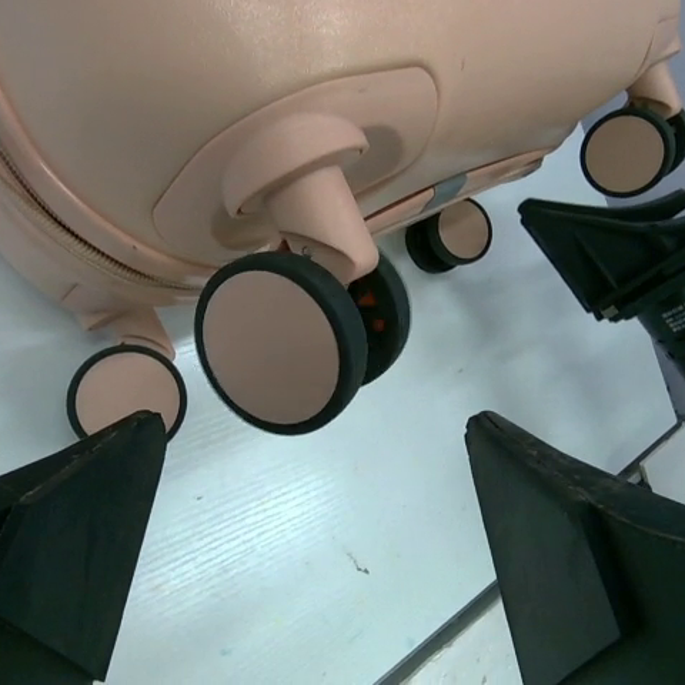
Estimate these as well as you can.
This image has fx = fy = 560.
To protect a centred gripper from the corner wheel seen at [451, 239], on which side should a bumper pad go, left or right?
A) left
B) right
B
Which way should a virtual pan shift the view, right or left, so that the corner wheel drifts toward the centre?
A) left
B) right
B
